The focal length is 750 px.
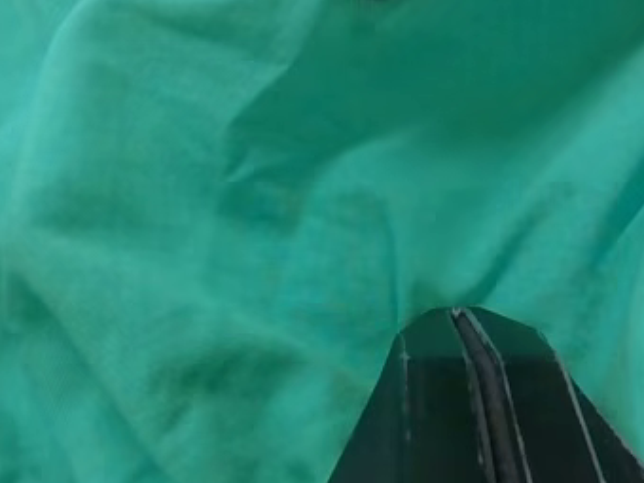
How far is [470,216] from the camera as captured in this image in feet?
0.317

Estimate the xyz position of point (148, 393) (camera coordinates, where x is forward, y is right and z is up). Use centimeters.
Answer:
(9.5, -2.2, -1.9)

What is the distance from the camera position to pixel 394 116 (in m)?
0.099

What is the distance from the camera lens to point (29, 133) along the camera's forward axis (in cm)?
10.4

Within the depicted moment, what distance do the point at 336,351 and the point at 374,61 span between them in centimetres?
3.8

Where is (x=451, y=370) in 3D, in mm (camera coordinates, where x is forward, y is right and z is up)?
(72, 13, -13)

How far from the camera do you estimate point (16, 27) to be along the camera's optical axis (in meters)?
0.114

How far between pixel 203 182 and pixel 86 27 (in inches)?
0.98

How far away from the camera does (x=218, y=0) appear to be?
0.324ft

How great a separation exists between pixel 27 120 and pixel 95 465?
49 millimetres

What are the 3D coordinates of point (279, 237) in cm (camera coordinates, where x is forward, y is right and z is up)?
(10.1, -0.6, 0.0)

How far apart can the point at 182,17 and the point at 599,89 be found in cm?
5.4

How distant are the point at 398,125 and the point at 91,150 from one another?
1.59 inches

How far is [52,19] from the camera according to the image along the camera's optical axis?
110 millimetres

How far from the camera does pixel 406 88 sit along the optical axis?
0.097 m

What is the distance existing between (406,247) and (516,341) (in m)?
0.026

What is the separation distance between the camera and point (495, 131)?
3.84 inches

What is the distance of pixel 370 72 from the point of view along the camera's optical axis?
9.7 centimetres
